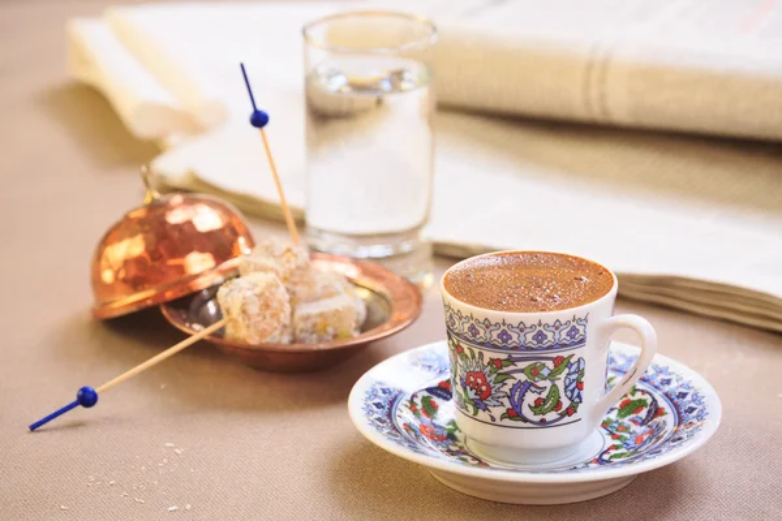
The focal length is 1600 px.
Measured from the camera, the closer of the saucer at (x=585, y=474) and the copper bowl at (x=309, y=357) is the saucer.
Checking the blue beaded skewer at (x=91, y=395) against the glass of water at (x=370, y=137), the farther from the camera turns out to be the glass of water.
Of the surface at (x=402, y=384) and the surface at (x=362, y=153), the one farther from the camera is the surface at (x=362, y=153).
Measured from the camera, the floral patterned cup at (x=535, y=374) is 50 cm away.
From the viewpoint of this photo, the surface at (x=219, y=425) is 56 cm away.
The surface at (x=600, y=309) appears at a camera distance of 50 cm.
